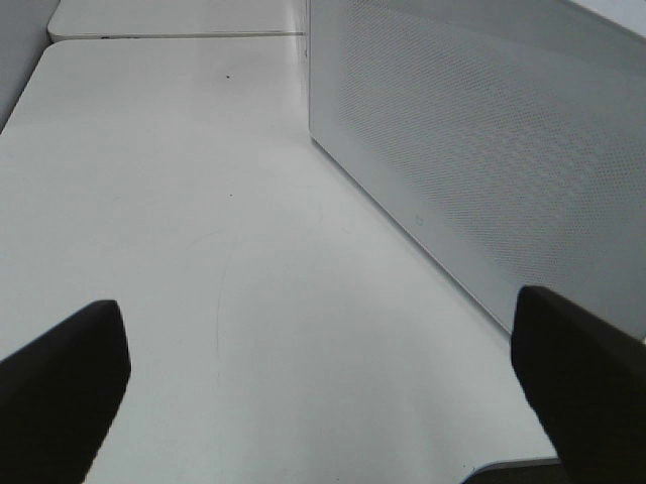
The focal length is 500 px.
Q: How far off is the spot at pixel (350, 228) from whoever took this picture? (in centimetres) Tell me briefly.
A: Estimated at 47.9 cm.
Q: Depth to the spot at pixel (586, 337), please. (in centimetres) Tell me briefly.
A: 9.3 cm from the camera.
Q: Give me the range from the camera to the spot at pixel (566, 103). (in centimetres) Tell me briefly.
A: 26.7 cm, roughly.
